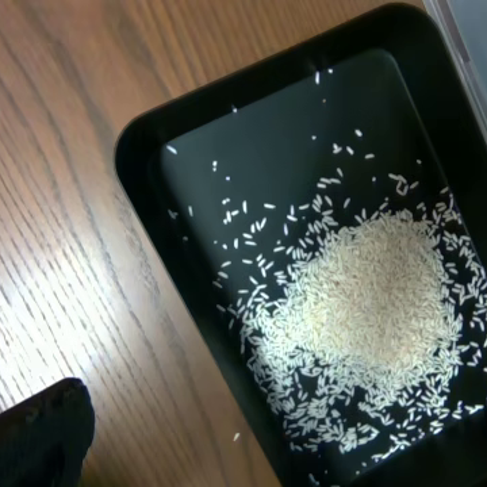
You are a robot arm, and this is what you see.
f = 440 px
For alignment with the black tray seen at column 388, row 94, is a left correction of the hand required? Answer yes or no.

No.

Homework: given the wrist camera view, must the robot's hand move up or down to point directly at the black tray seen at column 388, row 94?

up

Question for the scene: gripper goes 20 in ahead in its facing direction — is the black tray seen at column 388, row 94 still beyond it? Answer yes or no.

No.

